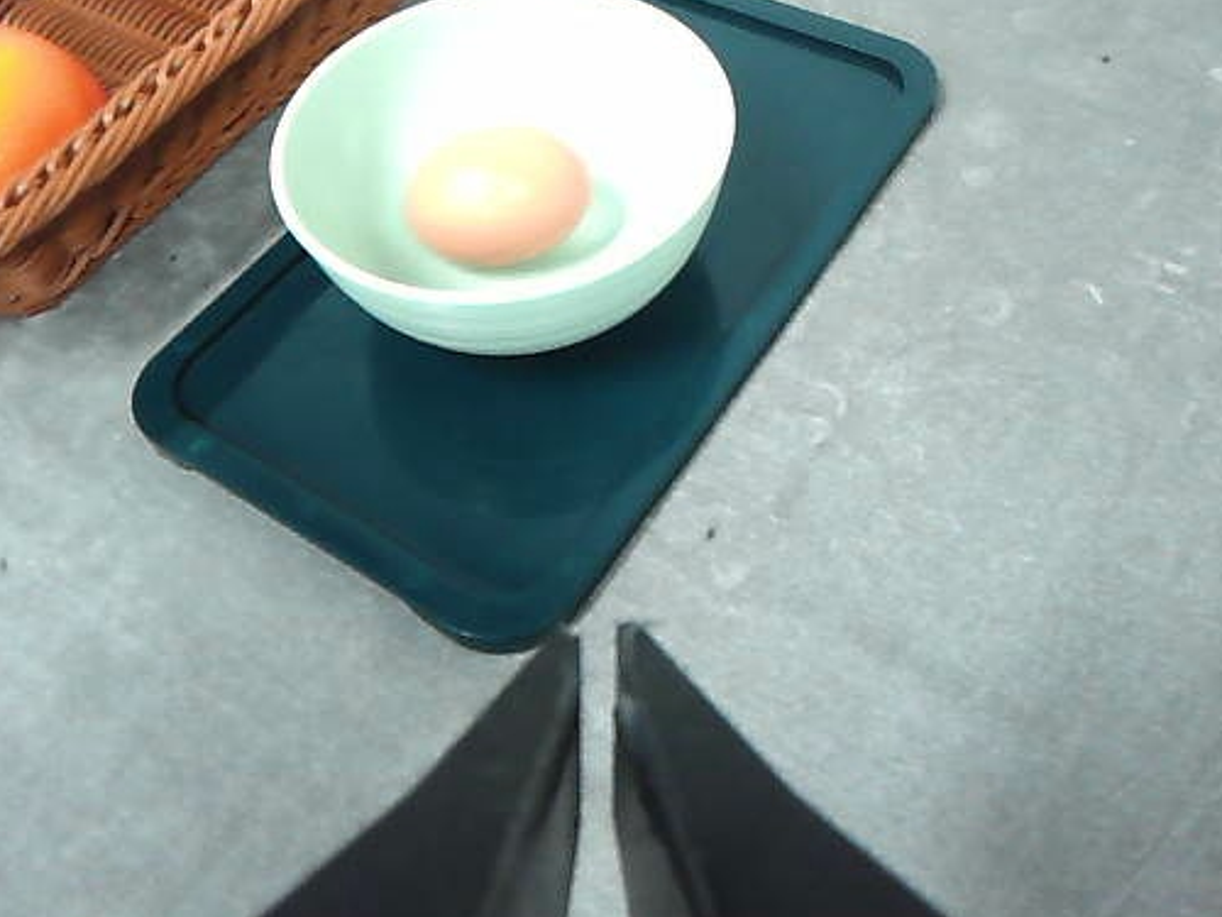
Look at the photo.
Operator: Could you work out the distance between the tray at (x=485, y=485) and the egg at (x=494, y=194)? Answer in mm.
Robot: 90 mm
Operator: What's the actual width across the egg at (x=494, y=194)? Answer in mm.
Robot: 58 mm
Operator: For this image, determine the depth of the egg at (x=494, y=194). Answer in mm.
Robot: 339 mm
